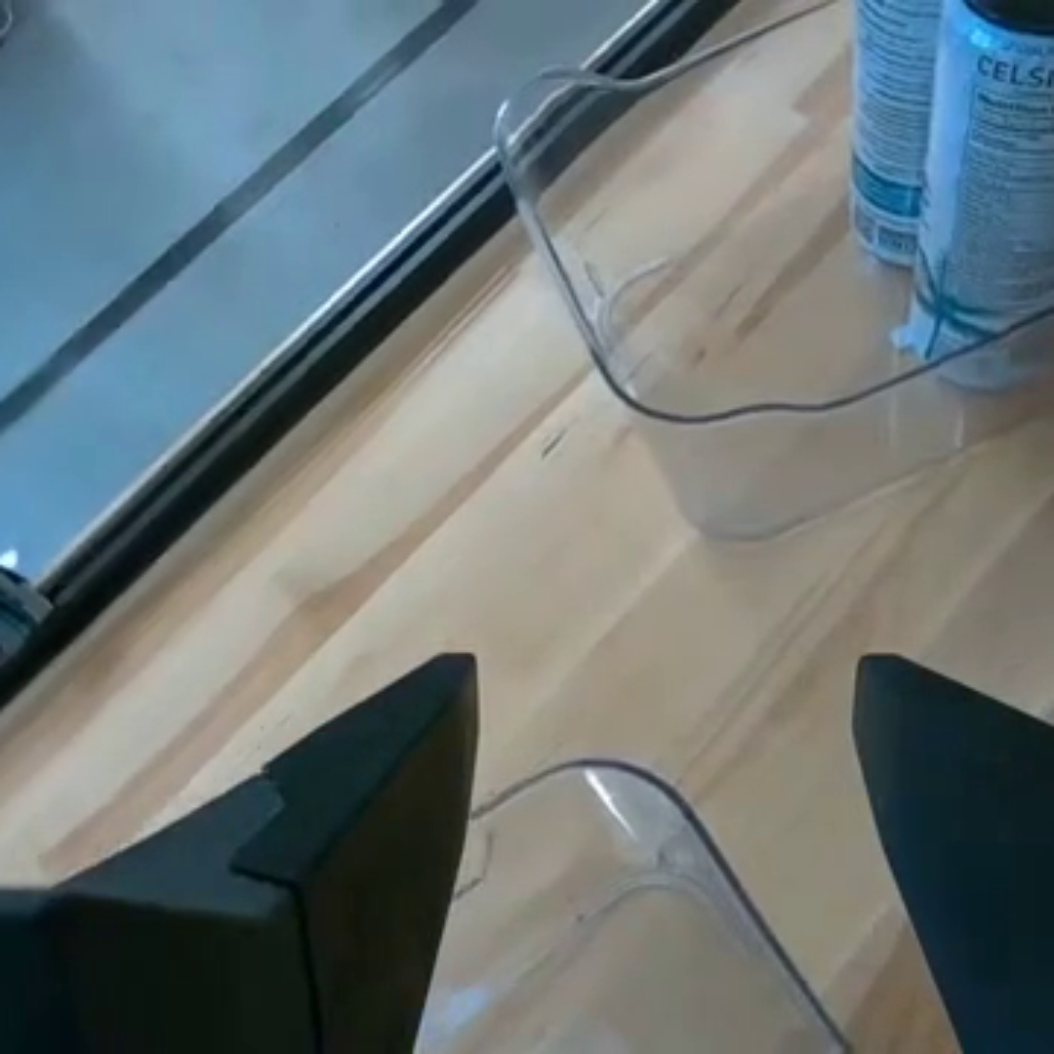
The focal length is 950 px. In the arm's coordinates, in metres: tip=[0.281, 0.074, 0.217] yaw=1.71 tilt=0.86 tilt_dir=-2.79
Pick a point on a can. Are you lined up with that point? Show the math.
Can: at (1046, 62)
Where the gripper would land if lowered vertically: (793, 917)
Gap right in the picture ≈ 0.089 m
Gap up in the picture ≈ 0.183 m
Picture right, in the arm's axes = (cos(yaw), sin(yaw)) = (cos(1.71), sin(1.71)) = (-0.139, 0.990)
Picture up, in the arm's axes = (-sin(yaw), cos(yaw)) = (-0.990, -0.139)
Move = gap right * picture right + gap up * picture up = 0.089 * (-0.139, 0.990) + 0.183 * (-0.990, -0.139) = (-0.194, 0.063) m
New position = tip + move = (0.281, 0.074) + (-0.194, 0.063) = (0.087, 0.137) m
Distance to move = sqrt((-0.194)^2 + 0.063^2) = 0.204 m
Lined up (within 0.02 m)? 0.204 >= 0.02, so no
